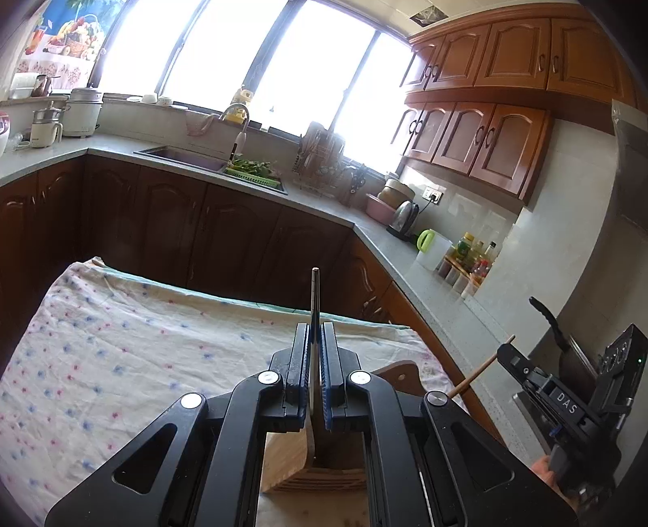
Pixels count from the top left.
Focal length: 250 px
Operator: Camera distance of the spot at pixel [455, 118] (millimeters)?
Robot: ~982 mm
Operator: Which of the spot at pixel [247, 138] and the spot at pixel [413, 267] is at the greater distance from the camera?
Robot: the spot at pixel [247, 138]
Operator: Estimate, in the real 3D scene, the distance from the spot at pixel [247, 138] to the spot at pixel [235, 236]. [millimeters]
Robot: ~694 mm
Operator: Which of the spot at pixel [314, 82] or the spot at pixel [162, 215] is the shorter distance from the camera?
Robot: the spot at pixel [162, 215]
